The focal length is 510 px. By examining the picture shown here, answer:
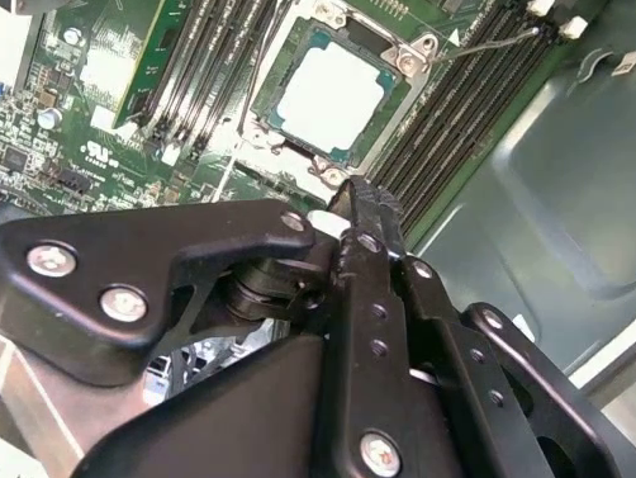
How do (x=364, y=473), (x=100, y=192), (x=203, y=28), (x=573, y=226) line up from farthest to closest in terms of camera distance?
(x=100, y=192) > (x=203, y=28) > (x=573, y=226) > (x=364, y=473)

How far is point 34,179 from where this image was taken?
279 mm

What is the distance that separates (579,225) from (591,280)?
0.028 meters

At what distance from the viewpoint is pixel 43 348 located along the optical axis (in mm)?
66

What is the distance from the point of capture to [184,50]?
241 millimetres

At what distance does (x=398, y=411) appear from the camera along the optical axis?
70 mm

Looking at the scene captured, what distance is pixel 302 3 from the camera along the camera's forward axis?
0.232m

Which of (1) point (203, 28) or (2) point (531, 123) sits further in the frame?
(2) point (531, 123)

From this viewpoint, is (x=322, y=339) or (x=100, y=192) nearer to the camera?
(x=322, y=339)

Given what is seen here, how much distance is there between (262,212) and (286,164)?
0.530ft

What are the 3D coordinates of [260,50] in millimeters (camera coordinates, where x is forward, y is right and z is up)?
(241, -28, 91)

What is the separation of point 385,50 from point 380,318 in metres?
0.186

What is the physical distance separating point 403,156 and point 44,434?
234 millimetres

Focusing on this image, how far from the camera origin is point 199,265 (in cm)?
9.1

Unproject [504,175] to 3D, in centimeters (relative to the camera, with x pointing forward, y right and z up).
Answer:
(25.6, 9.6, 3.3)

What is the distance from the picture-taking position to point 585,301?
17.3 cm

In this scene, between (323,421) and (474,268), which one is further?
(474,268)

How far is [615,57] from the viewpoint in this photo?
0.712ft

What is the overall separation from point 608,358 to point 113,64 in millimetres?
245

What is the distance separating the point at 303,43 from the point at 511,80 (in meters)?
0.106

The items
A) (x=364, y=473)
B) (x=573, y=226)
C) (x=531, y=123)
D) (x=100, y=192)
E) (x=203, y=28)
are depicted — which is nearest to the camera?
(x=364, y=473)

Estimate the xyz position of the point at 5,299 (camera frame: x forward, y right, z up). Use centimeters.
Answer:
(6.5, -4.0, -0.8)

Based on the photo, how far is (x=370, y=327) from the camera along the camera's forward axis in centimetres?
8.6
